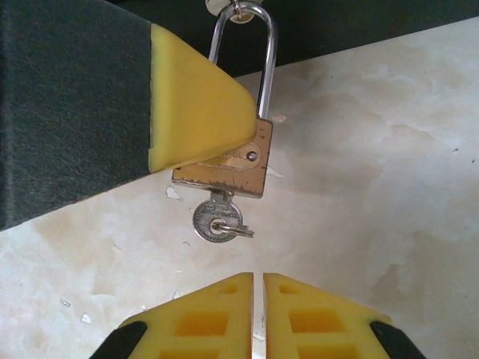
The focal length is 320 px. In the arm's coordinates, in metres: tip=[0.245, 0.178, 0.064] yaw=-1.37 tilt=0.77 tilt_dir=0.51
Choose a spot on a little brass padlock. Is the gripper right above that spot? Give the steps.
Little brass padlock: at (233, 167)
Where the gripper would land: (292, 277)
Error right in the picture ~ -0.006 m
Error up in the picture ~ 0.036 m
Picture right, in the arm's axes = (cos(yaw), sin(yaw)) = (cos(-1.37), sin(-1.37)) = (0.199, -0.980)
Picture up, in the arm's axes = (-sin(yaw), cos(yaw)) = (0.980, 0.199)
Move = error right * picture right + error up * picture up = -0.006 * (0.199, -0.980) + 0.036 * (0.980, 0.199) = (0.034, 0.013) m
Goal = tip + move = (0.245, 0.178) + (0.034, 0.013) = (0.279, 0.191) m
Distance to move = sqrt(0.034**2 + 0.013**2) = 0.036 m
Lined up (within 0.02 m)? 0.036 >= 0.02, so no
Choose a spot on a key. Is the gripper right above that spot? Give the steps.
Key: at (216, 218)
Where the gripper would land: (292, 277)
Error right in the picture ~ -0.015 m
Error up in the picture ~ 0.021 m
Picture right, in the arm's axes = (cos(yaw), sin(yaw)) = (cos(-1.37), sin(-1.37)) = (0.199, -0.980)
Picture up, in the arm's axes = (-sin(yaw), cos(yaw)) = (0.980, 0.199)
Move = error right * picture right + error up * picture up = -0.015 * (0.199, -0.980) + 0.021 * (0.980, 0.199) = (0.018, 0.019) m
Goal = tip + move = (0.245, 0.178) + (0.018, 0.019) = (0.263, 0.197) m
Distance to move = sqrt(0.018**2 + 0.019**2) = 0.026 m
Lined up (within 0.02 m)? 0.026 >= 0.02, so no
